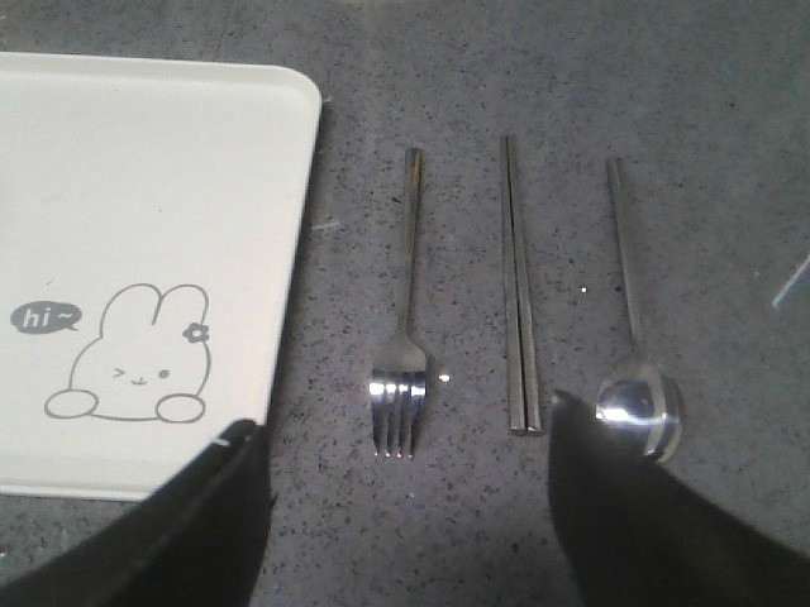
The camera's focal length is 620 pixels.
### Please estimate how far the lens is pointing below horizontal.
56 degrees.

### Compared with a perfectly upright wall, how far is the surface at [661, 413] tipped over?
90 degrees.

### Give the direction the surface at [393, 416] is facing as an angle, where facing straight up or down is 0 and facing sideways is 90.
3 degrees.

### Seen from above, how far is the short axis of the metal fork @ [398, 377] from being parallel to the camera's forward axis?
85 degrees.

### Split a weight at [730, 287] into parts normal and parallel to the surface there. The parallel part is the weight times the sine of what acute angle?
0 degrees.

